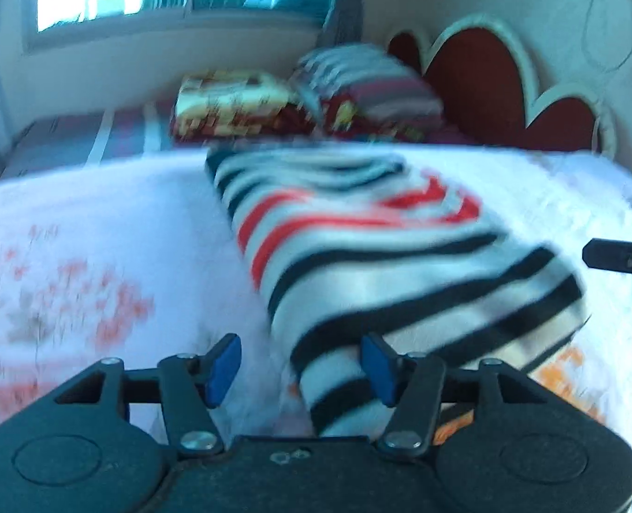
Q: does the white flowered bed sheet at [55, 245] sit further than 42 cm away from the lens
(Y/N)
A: N
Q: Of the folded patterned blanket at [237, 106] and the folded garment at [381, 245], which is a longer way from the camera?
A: folded patterned blanket
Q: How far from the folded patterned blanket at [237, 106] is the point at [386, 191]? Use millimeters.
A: 973
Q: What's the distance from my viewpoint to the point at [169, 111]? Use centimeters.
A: 132.9
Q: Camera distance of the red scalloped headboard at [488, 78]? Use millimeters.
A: 1236
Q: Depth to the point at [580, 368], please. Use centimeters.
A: 20.9
